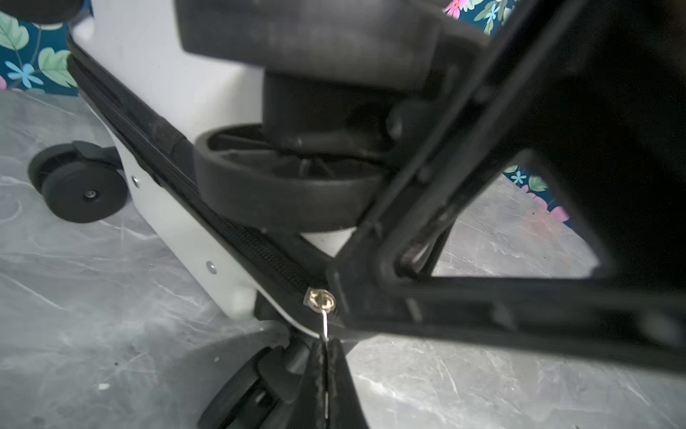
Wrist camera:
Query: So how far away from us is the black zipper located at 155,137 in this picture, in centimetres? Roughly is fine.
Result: It's about 14 cm away.
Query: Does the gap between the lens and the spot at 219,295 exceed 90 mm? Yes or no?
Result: Yes
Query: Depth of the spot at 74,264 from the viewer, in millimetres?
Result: Approximately 210 mm.
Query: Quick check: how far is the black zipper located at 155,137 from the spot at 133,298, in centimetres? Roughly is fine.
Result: My estimate is 14 cm.
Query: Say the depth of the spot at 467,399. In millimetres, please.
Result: Around 230 mm.
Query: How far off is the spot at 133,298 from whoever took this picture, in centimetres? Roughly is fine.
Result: Its depth is about 20 cm.
